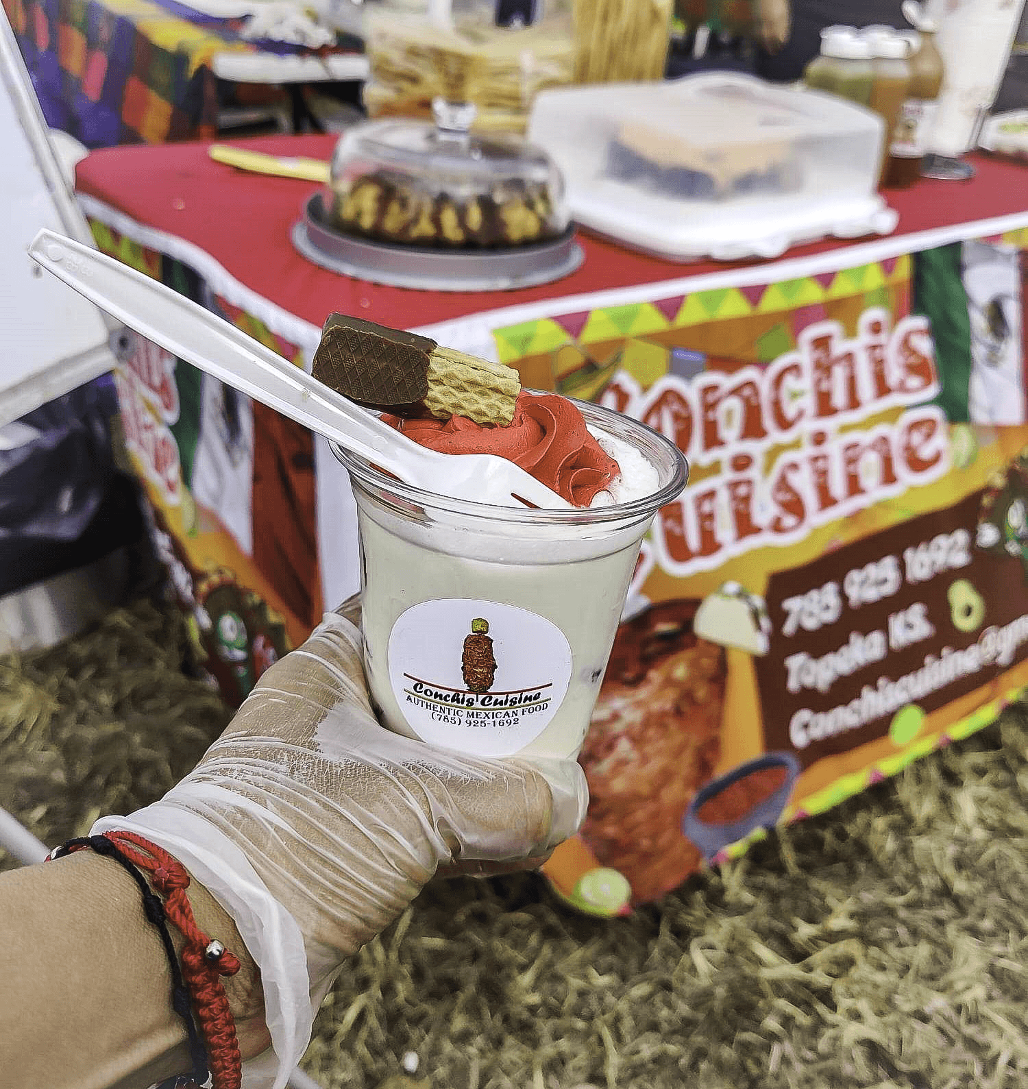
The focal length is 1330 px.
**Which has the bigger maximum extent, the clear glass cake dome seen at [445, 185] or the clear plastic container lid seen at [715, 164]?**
the clear plastic container lid

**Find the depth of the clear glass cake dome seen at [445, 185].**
~4.1 feet

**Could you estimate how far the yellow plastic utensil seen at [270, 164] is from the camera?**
~4.9 feet

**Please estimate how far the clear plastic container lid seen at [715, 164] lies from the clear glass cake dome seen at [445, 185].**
~1.0 feet

